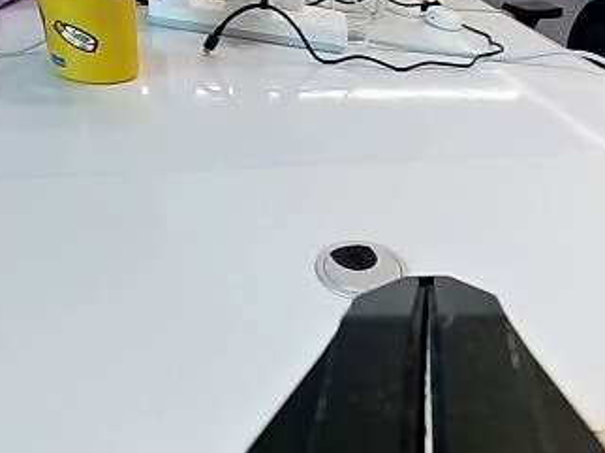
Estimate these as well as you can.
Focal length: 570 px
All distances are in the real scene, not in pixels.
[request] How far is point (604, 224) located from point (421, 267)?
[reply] 18.1 cm
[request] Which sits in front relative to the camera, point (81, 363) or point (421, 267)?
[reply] point (81, 363)
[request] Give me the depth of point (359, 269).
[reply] 34.9 cm
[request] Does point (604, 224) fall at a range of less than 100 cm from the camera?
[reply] yes
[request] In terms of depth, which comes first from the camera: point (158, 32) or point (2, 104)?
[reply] point (2, 104)
